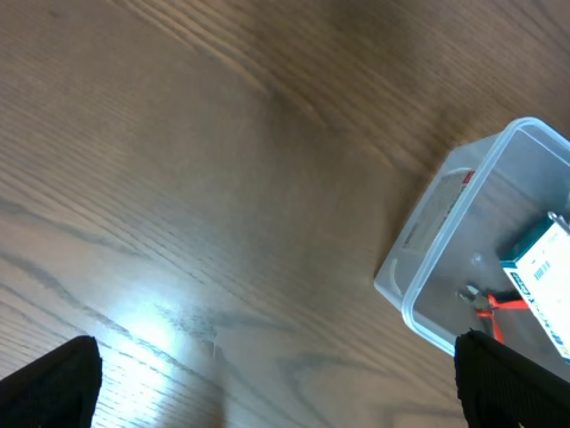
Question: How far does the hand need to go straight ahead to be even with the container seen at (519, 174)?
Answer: 299 mm

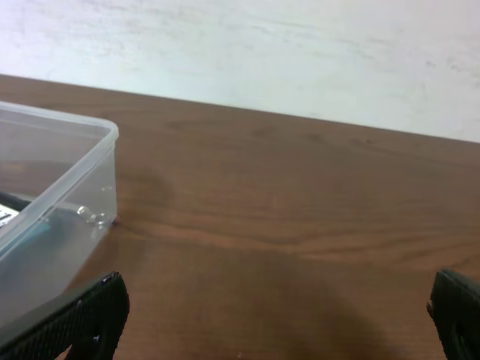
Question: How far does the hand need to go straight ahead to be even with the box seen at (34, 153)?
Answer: 208 mm

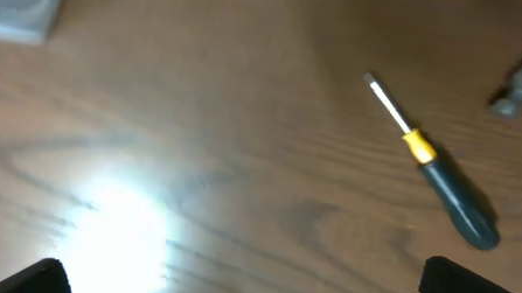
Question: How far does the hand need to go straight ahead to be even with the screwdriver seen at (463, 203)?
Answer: 149 mm

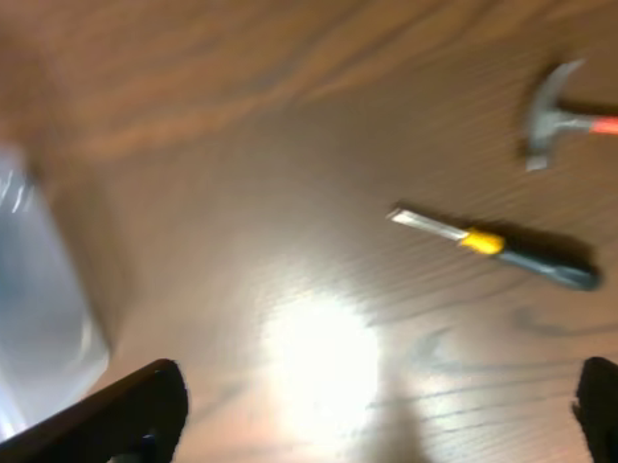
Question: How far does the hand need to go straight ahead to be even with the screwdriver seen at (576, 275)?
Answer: 175 mm

